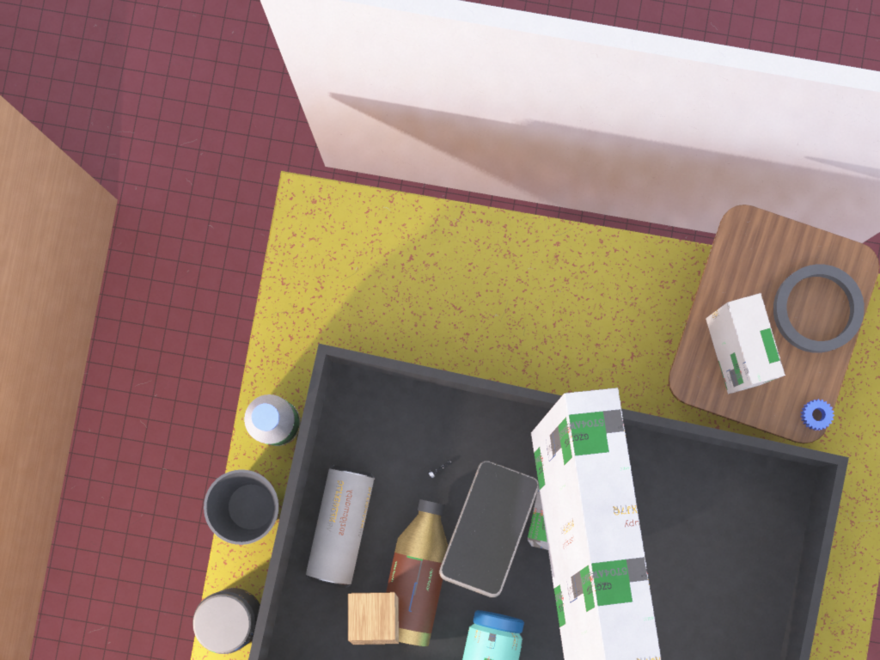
**Question:** Estimate how far from the lens the bottle at x=272, y=420 is.
**Answer:** About 2.07 m.

**Question:** Need depth of the cup at x=241, y=507 from the camera.
**Answer:** About 2.20 m.

**Question:** Estimate the distance between the camera and the spot at x=494, y=485.
**Answer:** About 2.11 m.

**Question:** From the cup at x=241, y=507, how far is the box at x=744, y=344?
**Answer:** About 0.63 m.

**Question:** Is the spot at x=420, y=624 more in the foreground than the spot at x=216, y=57? (yes/no)
**Answer:** Yes.

**Question:** what's the real distance the bottle at x=272, y=420 to the spot at x=876, y=633
**Answer:** About 1.15 m.

